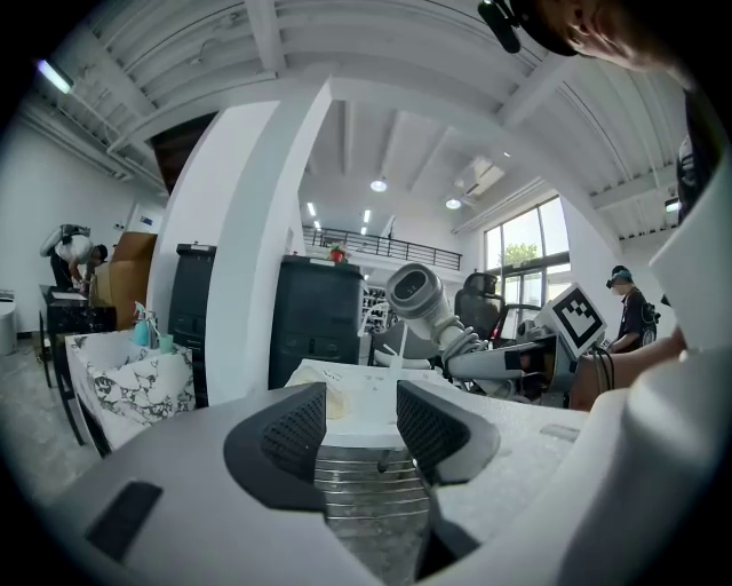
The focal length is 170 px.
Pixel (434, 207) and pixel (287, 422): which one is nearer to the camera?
pixel (287, 422)

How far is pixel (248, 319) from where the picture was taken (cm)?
approximately 60.3 centimetres

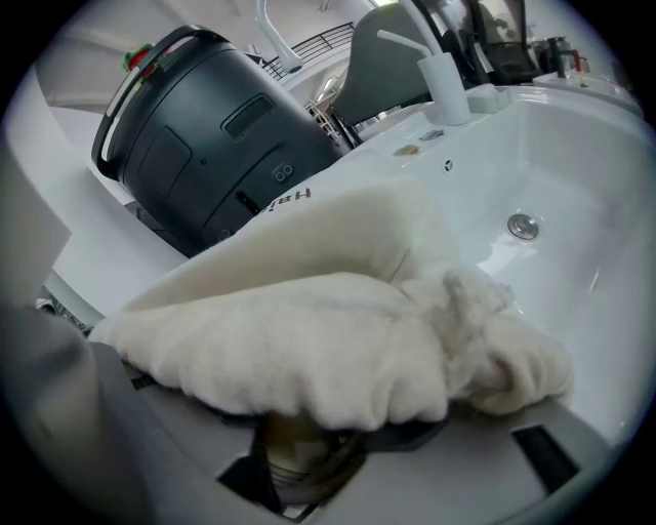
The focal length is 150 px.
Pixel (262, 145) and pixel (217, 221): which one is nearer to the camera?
pixel (262, 145)

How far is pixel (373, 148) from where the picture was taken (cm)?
approximately 21.9 centimetres

